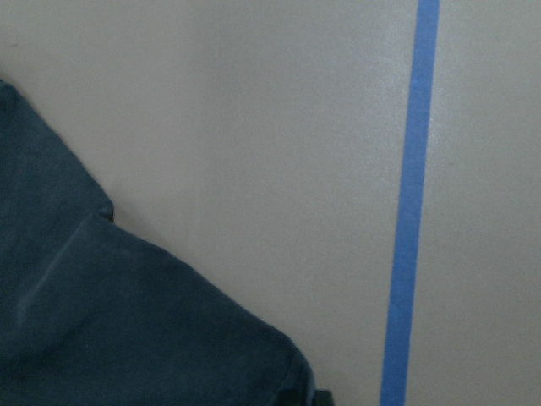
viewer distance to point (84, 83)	21 cm.
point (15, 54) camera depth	21 cm.
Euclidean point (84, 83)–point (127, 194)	7 cm.
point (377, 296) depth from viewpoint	17 cm.
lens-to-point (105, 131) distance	20 cm.
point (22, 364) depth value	17 cm.
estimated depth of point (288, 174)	18 cm.
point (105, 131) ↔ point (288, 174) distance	10 cm.
